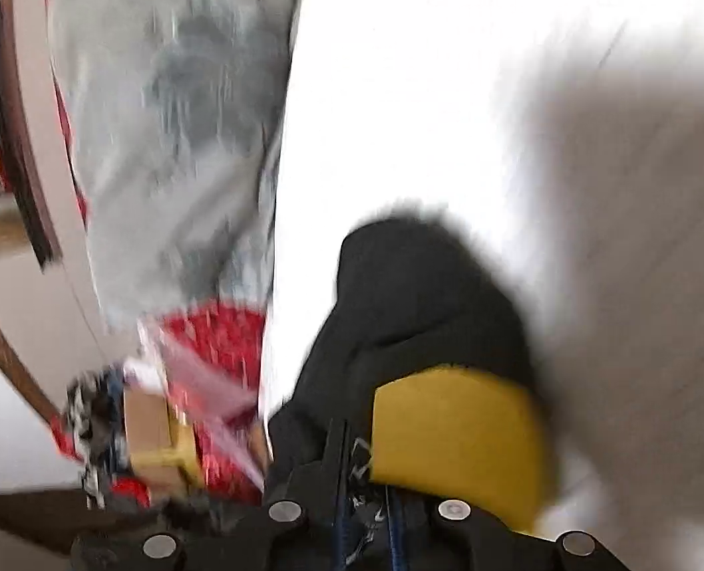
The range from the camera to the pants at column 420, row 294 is 14 centimetres.
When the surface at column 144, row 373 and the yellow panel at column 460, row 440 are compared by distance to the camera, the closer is the yellow panel at column 460, row 440.
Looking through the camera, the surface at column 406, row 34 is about 16 centimetres away.
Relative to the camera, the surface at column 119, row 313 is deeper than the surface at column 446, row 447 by 42 centimetres.
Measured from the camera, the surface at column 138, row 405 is 105 centimetres away.
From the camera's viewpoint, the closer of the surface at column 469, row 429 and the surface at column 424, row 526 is the surface at column 424, row 526.
